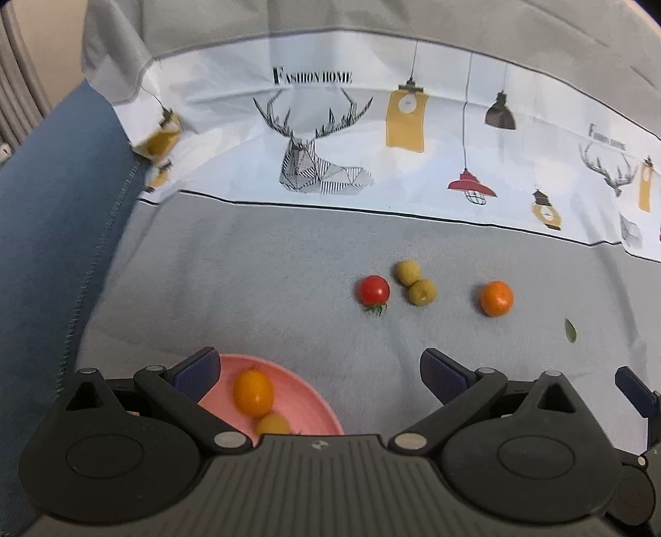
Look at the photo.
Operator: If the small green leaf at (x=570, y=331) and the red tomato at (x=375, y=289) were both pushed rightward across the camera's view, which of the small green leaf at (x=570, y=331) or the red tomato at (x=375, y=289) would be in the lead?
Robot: the small green leaf
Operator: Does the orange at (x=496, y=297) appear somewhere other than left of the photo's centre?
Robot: yes
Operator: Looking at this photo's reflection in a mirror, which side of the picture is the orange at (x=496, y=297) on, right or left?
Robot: left
